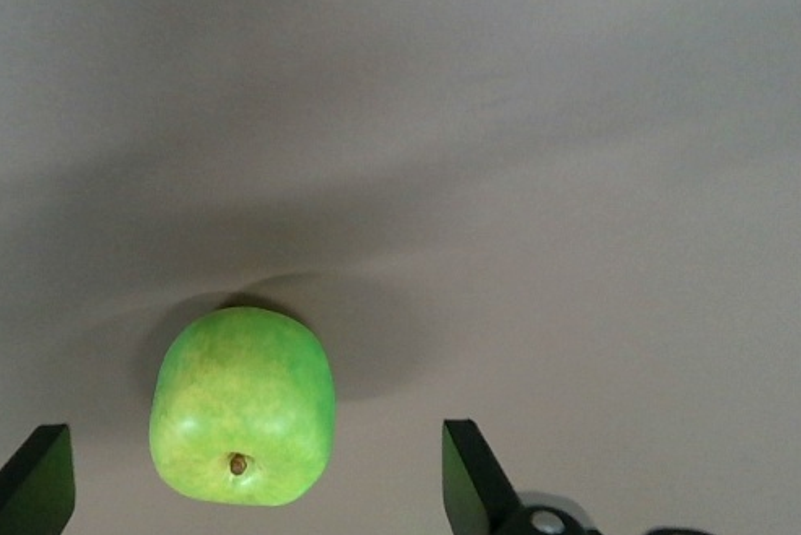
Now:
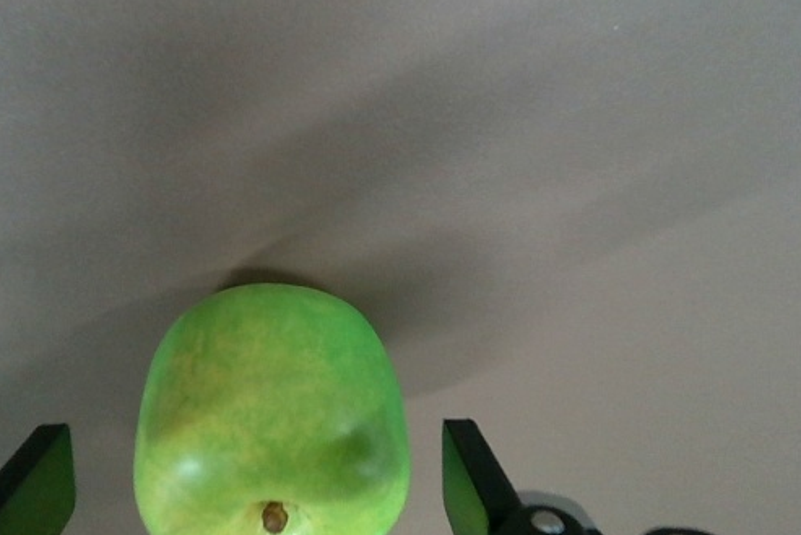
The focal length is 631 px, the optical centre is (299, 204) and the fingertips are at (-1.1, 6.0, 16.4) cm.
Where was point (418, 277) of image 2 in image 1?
[369, 312]
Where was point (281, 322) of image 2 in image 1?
[262, 339]
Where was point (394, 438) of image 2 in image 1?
[323, 424]
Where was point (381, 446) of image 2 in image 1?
[313, 428]
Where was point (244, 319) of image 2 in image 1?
[238, 333]
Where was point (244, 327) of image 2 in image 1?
[237, 339]
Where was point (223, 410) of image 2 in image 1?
[216, 391]
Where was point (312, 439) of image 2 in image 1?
[270, 418]
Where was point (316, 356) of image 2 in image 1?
[280, 365]
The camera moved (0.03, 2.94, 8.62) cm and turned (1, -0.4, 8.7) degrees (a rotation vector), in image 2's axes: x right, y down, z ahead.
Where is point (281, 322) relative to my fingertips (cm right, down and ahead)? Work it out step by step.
In image 1: (262, 339)
Lens distortion: small
Without the rotation = (262, 339) rotated by (-1, 0.4, -8.7) degrees = (288, 354)
Shift in y = 354 - 322 = 32 px
Pixels from centre = 354 - 204 = 150 px
Depth = (focal length × move down - pixels from centre × move ahead) / shift = (631 × 2.94 - 150 × 8.62) / 32 = (1855.14 - 1293) / 32 = 562.14 / 32 = 17.6 cm
Right of the camera = (x - centre x) × depth / focal length = (281 - 299) × 17.6 / 631 = -0.5 cm
Down from the camera = (y - centre y) × depth / focal length = (322 - 204) × 17.6 / 631 = 3.3 cm
From the fingertips = (right, down, depth) - fingertips = (-0.5, 3.3, 17.6) - (-1.1, 6.0, 16.4) = (0.6, -2.7, 1.2) cm
Between the fingers? no
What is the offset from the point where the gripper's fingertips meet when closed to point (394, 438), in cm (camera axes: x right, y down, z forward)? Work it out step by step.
In image 1: (323, 424)
Lens distortion: small
Without the rotation = (323, 424) rotated by (-1, 0.4, -8.7) degrees = (362, 430)
Shift in x = 362 - 394 = -32 px
Pixels from centre = 362 - 299 = 63 px
Depth = (focal length × move right - pixels from centre × move ahead) / shift = (631 × 0.03 - 63 × 8.62) / (-32) = (18.93 - 543.06) / (-32) = -524.13 / (-32) = 16.4 cm
Right of the camera = (x - centre x) × depth / focal length = (394 - 299) × 16.4 / 631 = 2.5 cm
Down from the camera = (y - centre y) × depth / focal length = (438 - 204) × 16.4 / 631 = 6.1 cm
From the fingertips = (right, down, depth) - fingertips = (2.5, 6.1, 16.4) - (-1.1, 6.0, 16.4) = (3.6, 0.1, 0.0) cm
Between the fingers? maybe
